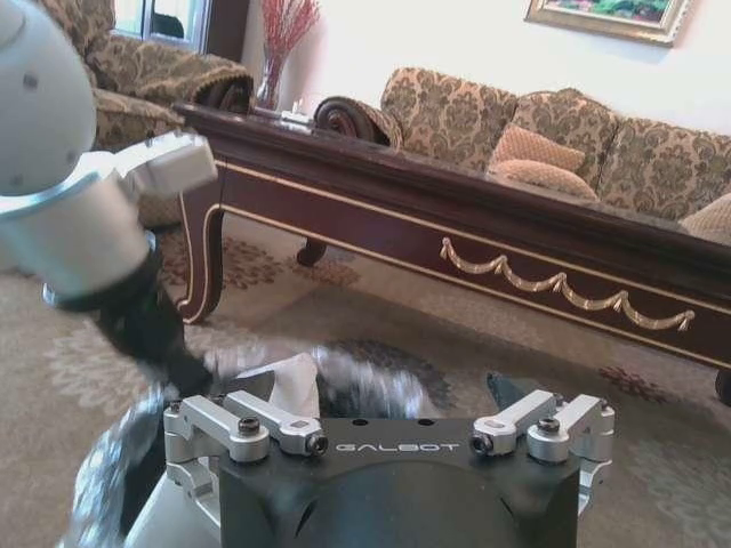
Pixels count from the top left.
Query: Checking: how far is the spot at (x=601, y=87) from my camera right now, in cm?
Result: 255.9 centimetres from the camera.
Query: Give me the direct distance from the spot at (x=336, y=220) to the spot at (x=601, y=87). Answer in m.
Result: Estimated: 2.384 metres.
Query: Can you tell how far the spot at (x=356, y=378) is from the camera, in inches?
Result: The spot at (x=356, y=378) sits about 14.7 inches away.
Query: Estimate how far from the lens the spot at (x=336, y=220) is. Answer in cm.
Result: Looks like 93.3 centimetres.
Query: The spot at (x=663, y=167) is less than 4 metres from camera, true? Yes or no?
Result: Yes.
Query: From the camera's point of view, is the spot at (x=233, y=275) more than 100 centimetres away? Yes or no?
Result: Yes.
